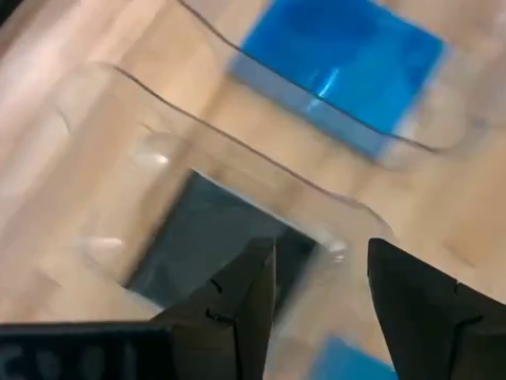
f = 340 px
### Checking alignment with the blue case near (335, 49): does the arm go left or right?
With the gripper as reference, the blue case near (335, 49) sits to the right.

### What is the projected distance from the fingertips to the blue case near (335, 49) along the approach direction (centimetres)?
The blue case near (335, 49) lies ahead of the gripper tips, along the gripper axis, by 27.2 centimetres.

